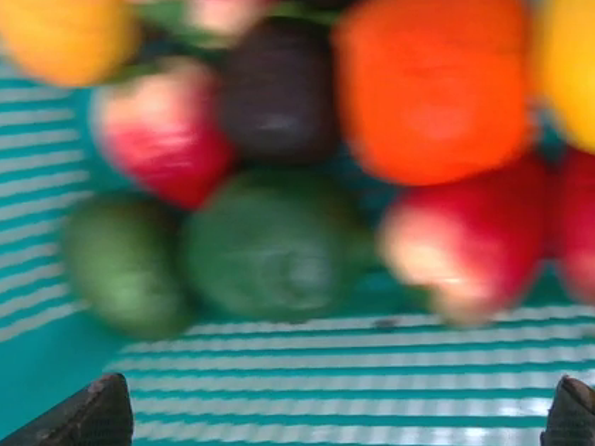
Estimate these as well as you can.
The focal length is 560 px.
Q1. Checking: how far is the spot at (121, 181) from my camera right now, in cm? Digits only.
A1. 29.8

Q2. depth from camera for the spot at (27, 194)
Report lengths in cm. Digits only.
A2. 27.5

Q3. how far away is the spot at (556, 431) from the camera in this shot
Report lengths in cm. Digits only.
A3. 8.8

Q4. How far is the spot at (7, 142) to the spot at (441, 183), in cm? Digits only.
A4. 20.0

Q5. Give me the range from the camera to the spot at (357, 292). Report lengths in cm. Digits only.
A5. 25.9

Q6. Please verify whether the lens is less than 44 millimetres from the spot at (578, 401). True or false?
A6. false

